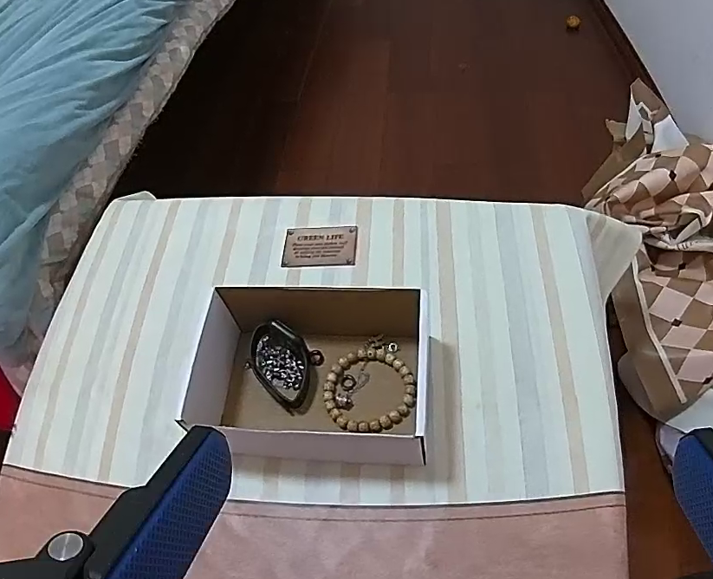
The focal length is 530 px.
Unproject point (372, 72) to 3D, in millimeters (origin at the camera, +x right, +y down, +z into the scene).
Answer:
(33, -636, 1486)

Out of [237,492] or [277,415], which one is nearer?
[237,492]

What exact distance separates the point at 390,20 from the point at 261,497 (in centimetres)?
168.3

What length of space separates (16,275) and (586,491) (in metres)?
0.617

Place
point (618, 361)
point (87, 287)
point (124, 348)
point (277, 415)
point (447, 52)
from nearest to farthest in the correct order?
point (277, 415) < point (124, 348) < point (87, 287) < point (618, 361) < point (447, 52)

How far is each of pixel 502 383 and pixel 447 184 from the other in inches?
32.75

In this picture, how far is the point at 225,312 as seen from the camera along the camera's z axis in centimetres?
45.3

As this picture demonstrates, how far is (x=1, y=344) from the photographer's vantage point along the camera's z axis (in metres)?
0.519

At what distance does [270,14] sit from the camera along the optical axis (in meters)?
1.815

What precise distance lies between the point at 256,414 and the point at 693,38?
1196 mm

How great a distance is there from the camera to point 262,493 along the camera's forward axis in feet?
1.314

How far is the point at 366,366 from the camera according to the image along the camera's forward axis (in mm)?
451

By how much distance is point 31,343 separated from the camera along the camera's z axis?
571 mm

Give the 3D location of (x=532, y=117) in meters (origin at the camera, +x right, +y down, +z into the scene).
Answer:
(0.451, -0.454, 1.297)

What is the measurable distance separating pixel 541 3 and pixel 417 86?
733 millimetres

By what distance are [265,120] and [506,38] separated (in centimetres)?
81.2

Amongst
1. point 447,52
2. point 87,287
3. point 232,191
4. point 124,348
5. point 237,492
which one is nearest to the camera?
point 237,492

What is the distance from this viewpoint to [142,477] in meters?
0.419

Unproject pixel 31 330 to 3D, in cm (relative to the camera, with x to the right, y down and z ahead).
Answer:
(-40.1, 5.0, 56.5)

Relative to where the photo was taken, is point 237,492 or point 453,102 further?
point 453,102

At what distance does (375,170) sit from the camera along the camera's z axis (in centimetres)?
124.4

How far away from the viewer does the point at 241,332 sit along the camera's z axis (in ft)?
1.586
